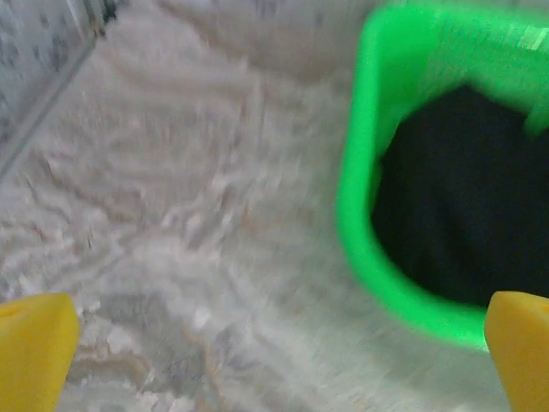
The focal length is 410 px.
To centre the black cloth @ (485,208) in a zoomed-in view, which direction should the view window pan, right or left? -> right
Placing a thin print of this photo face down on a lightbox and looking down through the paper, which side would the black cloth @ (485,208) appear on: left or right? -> left
